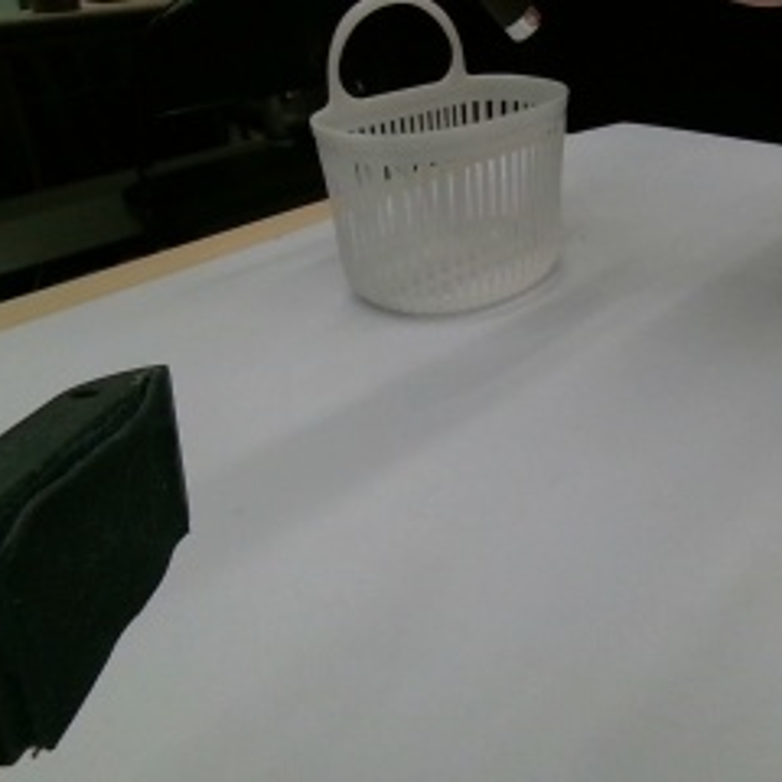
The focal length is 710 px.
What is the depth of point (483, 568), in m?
0.224
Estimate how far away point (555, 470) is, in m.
0.263
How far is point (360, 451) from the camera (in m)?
0.279
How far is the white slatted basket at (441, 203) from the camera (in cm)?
34.9
